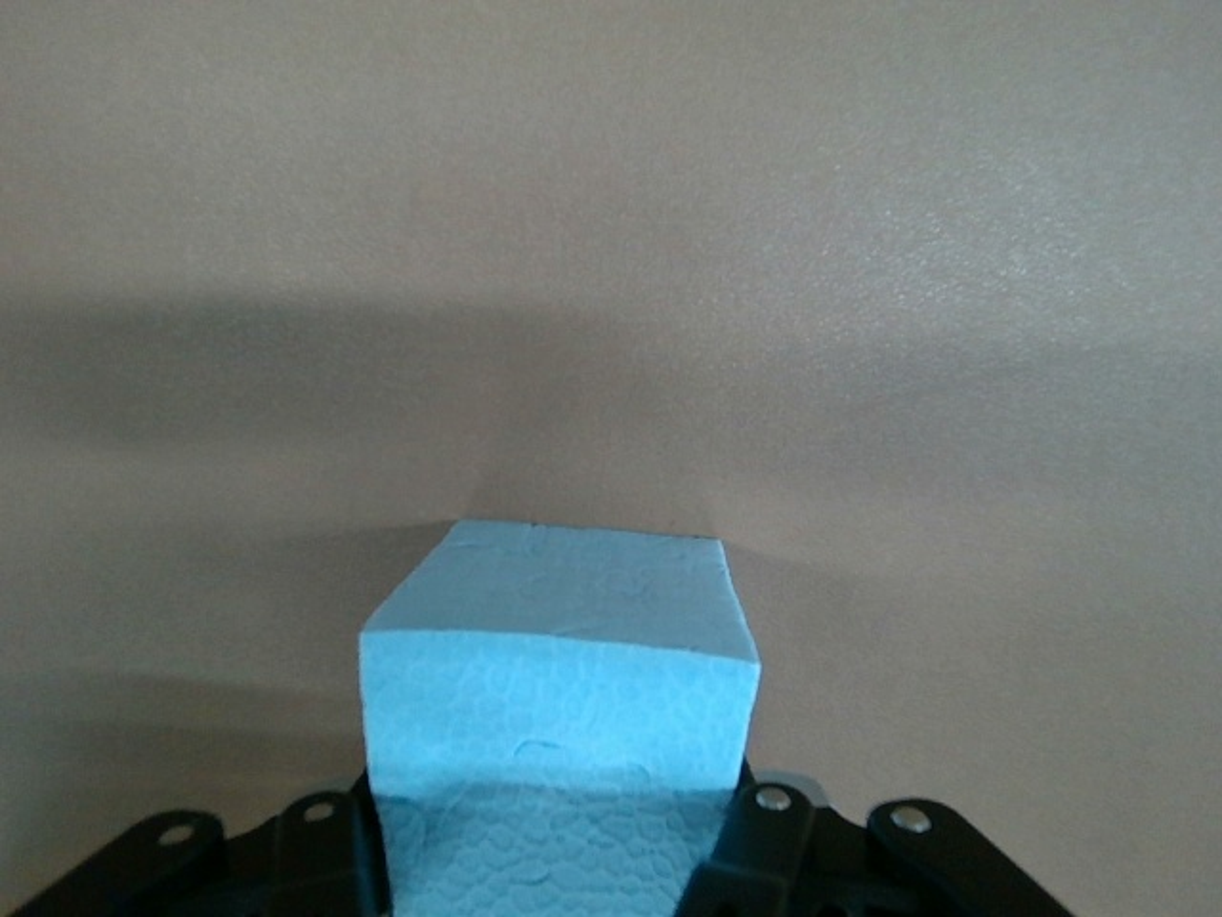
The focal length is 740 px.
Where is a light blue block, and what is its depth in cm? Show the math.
Position in the image: (562, 677)
Edge pixels: (365, 719), (747, 719)
Size in pixels = 747 - 365 = 382 px
Physical size ≈ 5.7 cm
Depth = focal length · physical size / size in pixels = 740 · 5.7 / 382 = 11.0 cm
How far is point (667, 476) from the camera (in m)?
0.164
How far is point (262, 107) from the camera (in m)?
0.150
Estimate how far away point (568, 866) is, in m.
0.110
